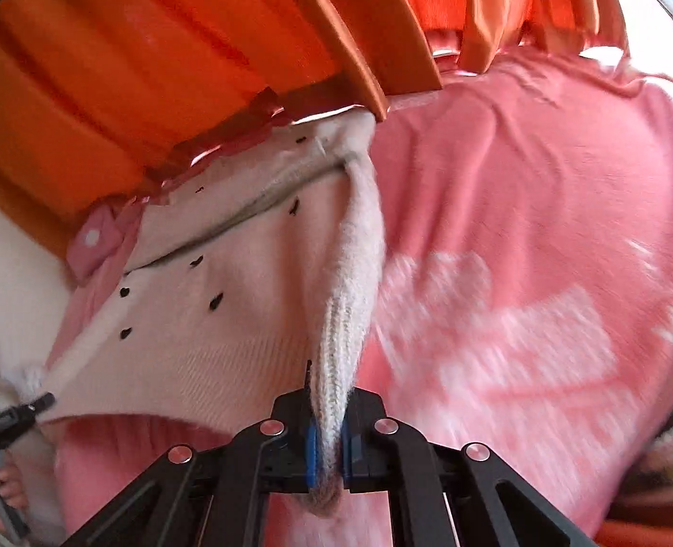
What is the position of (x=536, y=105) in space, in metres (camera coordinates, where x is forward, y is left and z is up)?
(0.318, -0.304, 0.261)

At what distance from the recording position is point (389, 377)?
0.631 feet

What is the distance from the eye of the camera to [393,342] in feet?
0.678

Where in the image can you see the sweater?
[211, 339]

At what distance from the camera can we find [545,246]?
0.209 metres

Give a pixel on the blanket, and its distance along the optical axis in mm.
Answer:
(541,262), 201 mm

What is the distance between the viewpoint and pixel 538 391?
143 millimetres

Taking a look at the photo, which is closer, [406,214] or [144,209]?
[406,214]

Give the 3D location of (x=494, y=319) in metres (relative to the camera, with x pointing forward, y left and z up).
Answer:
(0.188, -0.113, -0.031)

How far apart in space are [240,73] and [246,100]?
0.066 m

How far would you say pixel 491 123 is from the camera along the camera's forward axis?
32.3cm

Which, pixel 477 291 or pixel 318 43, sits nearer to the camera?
pixel 477 291

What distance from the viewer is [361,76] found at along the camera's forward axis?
37.9cm

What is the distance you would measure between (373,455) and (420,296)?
0.538 feet

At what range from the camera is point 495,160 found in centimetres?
28.8

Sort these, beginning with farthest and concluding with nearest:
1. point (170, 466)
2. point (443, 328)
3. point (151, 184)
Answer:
point (151, 184)
point (443, 328)
point (170, 466)

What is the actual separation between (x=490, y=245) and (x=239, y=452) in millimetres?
239

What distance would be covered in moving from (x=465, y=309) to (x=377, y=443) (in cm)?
15.4

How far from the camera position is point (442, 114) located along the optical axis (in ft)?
1.222
